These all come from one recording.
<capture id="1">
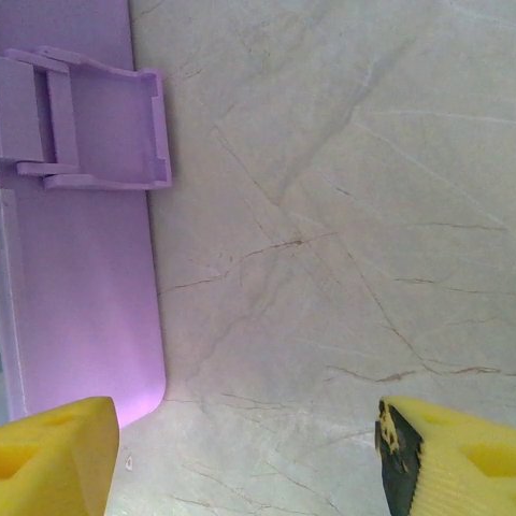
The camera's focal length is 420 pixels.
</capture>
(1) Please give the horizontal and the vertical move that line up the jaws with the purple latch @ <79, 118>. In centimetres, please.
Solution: 6.2cm left; 5.0cm up.
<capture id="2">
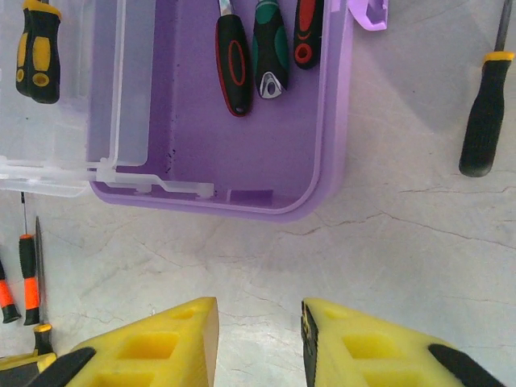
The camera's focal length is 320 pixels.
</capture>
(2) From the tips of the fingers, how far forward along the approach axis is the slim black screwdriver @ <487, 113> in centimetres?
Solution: 8.7cm.
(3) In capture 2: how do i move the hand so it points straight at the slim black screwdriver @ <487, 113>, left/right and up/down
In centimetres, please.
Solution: 11.1cm right; 4.1cm up.
